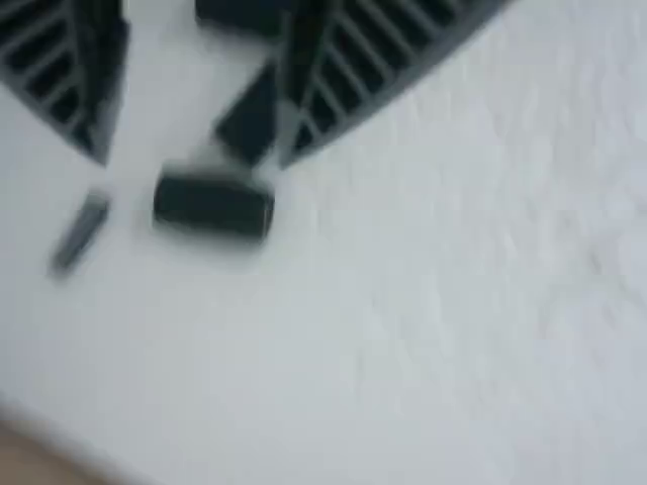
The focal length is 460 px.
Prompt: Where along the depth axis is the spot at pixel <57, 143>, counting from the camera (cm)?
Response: approx. 28.4cm

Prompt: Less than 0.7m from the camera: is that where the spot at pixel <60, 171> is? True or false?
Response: true

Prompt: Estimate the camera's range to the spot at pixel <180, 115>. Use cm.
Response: approx. 28.4cm

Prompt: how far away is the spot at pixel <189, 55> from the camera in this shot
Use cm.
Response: approx. 28.5cm

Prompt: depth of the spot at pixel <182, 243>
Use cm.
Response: approx. 28.1cm

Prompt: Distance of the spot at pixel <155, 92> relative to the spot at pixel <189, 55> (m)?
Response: approx. 0.031m

